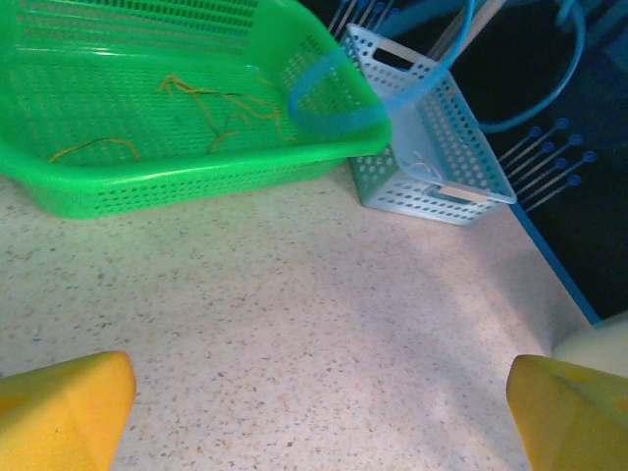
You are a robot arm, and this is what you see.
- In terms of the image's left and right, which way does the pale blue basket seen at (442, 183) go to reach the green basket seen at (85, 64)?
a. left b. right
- a
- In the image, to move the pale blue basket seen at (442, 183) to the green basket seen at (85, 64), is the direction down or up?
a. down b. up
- b
